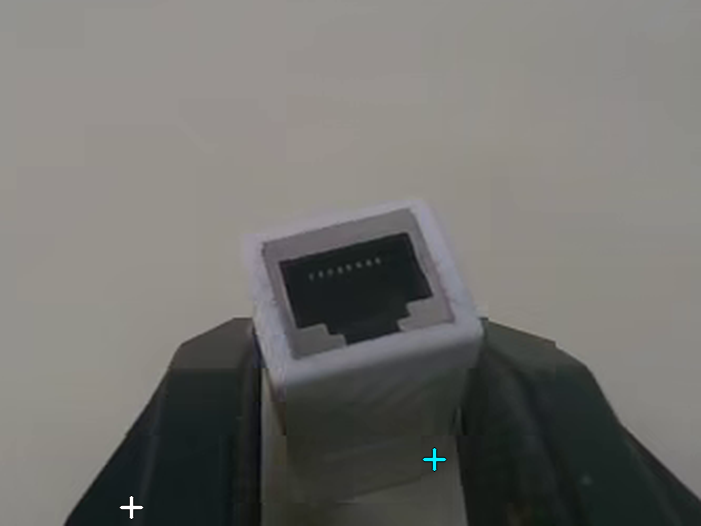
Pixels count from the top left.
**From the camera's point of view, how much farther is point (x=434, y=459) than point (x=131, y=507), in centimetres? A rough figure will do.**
about 3 centimetres

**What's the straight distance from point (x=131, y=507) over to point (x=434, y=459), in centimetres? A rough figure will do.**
about 4 centimetres

